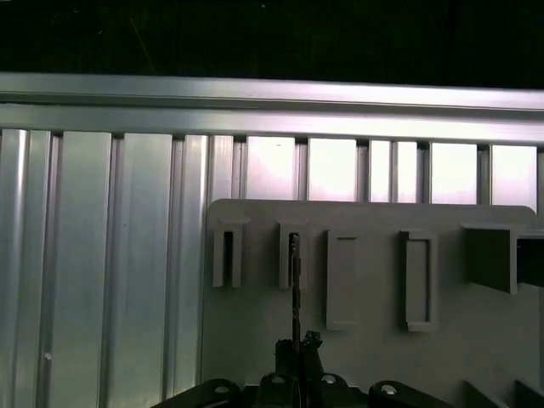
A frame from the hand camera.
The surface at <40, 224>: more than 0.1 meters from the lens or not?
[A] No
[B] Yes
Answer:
B
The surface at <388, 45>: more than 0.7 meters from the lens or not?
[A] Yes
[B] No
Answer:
A
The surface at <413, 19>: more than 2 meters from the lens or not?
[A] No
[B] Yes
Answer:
A
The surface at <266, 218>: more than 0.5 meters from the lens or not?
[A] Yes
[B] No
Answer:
B
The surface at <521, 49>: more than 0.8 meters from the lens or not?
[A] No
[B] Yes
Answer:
B
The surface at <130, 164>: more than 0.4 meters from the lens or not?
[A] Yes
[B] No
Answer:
B
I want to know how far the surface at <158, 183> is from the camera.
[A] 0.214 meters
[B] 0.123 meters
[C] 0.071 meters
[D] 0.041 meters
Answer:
A
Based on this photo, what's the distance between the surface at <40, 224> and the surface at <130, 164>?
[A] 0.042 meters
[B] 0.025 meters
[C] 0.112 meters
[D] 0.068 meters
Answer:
D
